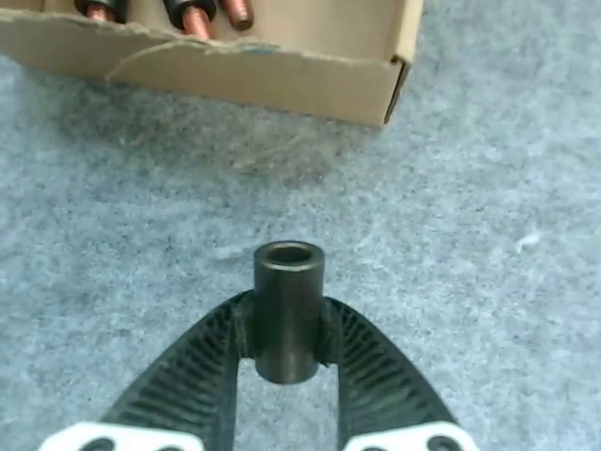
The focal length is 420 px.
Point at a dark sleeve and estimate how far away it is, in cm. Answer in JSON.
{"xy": [286, 305], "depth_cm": 10.9}
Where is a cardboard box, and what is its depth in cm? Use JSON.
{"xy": [281, 80], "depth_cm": 13.7}
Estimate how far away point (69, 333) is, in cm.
16.5
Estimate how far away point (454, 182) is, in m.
0.162
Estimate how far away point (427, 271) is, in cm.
15.9
